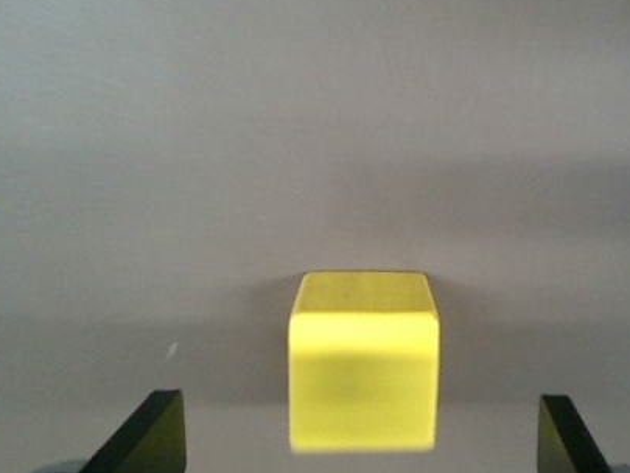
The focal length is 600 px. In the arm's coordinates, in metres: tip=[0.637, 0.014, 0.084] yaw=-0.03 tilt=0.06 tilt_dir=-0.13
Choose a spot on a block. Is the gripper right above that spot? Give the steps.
Block: pixel (363, 327)
Where the gripper would land: (366, 354)
Gap right in the image ~ -0.001 m
Gap up in the image ~ 0.010 m
Image right, in the arm's axes = (cos(yaw), sin(yaw)) = (cos(-0.03), sin(-0.03)) = (1.000, -0.030)
Image up, in the arm's axes = (-sin(yaw), cos(yaw)) = (0.030, 1.000)
Move = gap right * image right + gap up * image up = -0.001 * (1.000, -0.030) + 0.010 * (0.030, 1.000) = (-0.001, 0.010) m
Target = tip + move = (0.637, 0.014) + (-0.001, 0.010) = (0.636, 0.024) m
Distance to move = sqrt((-0.001)**2 + 0.010**2) = 0.010 m
Lined up (within 0.02 m)? 0.010 < 0.02, so yes
